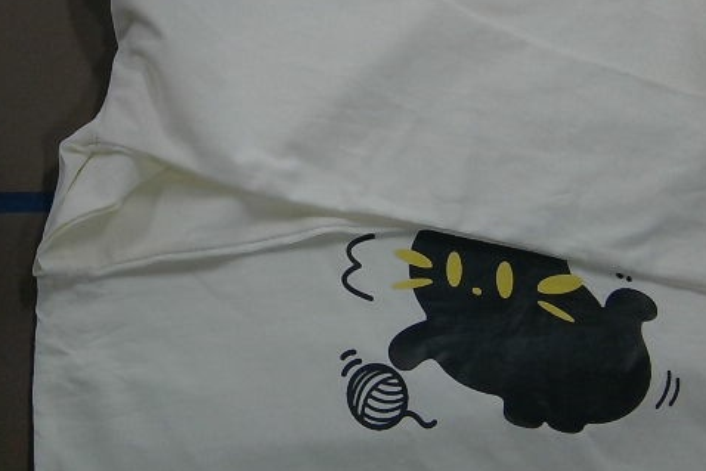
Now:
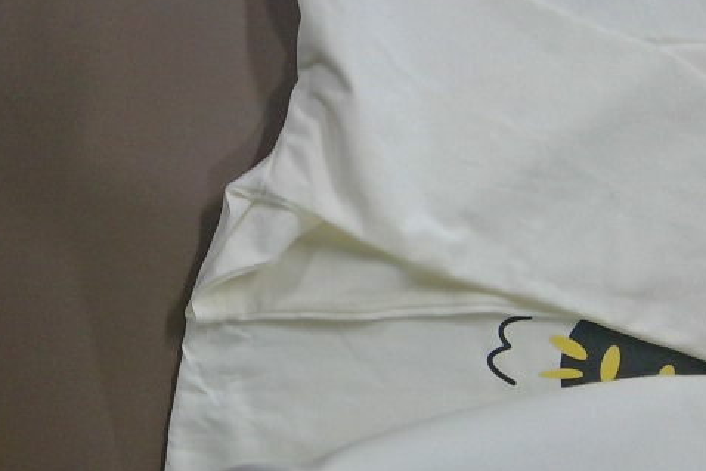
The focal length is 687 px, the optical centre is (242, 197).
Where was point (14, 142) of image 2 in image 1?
out of view
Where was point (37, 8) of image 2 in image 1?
out of view
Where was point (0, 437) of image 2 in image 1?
out of view
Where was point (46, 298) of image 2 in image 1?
out of view
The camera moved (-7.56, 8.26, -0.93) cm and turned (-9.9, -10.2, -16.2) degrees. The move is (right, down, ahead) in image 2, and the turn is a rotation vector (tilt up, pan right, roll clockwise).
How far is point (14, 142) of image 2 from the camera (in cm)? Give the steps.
In image 1: out of view, so can't triangulate
Depth by eye ≈ 31.9 cm
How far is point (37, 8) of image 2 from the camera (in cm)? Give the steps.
In image 1: out of view, so can't triangulate
Depth by eye ≈ 32.3 cm
